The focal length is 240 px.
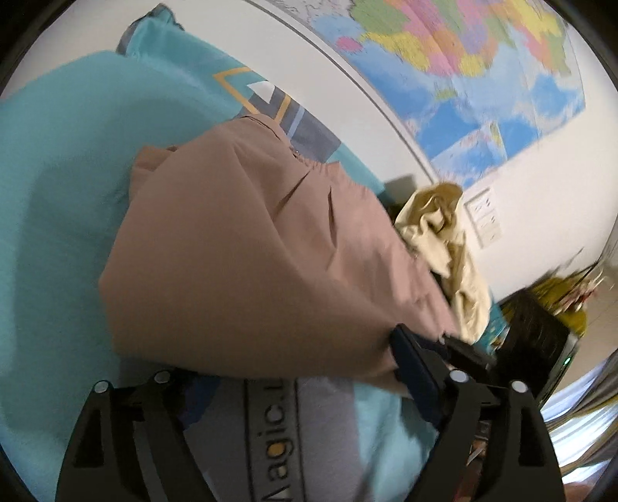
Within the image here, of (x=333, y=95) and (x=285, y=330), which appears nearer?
(x=285, y=330)

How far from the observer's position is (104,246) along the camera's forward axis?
0.288ft

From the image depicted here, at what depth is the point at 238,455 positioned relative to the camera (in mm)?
88

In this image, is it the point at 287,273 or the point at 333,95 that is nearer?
the point at 287,273

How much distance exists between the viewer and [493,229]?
56.1cm

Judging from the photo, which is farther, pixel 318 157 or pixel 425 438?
pixel 318 157

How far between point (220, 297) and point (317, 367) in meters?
0.05

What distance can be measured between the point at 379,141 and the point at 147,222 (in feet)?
1.33

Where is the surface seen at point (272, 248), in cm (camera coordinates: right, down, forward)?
(-1.4, -0.6, 9.4)

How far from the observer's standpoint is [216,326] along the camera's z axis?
7.9 centimetres

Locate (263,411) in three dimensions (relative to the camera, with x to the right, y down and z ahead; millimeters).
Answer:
(-25, 83, 113)

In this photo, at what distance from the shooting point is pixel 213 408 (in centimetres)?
9.5

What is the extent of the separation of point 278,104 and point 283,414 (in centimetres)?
37.6

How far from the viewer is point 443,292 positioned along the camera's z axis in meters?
0.47

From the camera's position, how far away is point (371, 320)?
4.23 inches

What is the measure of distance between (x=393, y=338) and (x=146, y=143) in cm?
20.8

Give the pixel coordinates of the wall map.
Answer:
(483, 77)

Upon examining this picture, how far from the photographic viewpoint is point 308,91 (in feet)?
0.98
